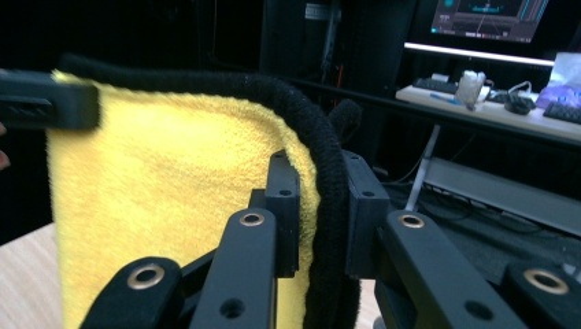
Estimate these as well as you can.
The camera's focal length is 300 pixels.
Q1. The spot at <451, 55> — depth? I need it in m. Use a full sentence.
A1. In this image, the depth of the spot at <451, 55> is roughly 1.321 m.

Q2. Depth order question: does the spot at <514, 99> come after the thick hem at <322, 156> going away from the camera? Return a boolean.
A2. true

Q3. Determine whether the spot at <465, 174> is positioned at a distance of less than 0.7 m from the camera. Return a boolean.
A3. false

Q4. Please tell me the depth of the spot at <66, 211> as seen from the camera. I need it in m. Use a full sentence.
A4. In this image, the depth of the spot at <66, 211> is roughly 0.168 m.

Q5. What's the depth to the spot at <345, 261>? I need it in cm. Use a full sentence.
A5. Along the camera's viewing axis, the spot at <345, 261> is 8.1 cm out.

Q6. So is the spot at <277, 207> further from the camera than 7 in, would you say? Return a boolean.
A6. false

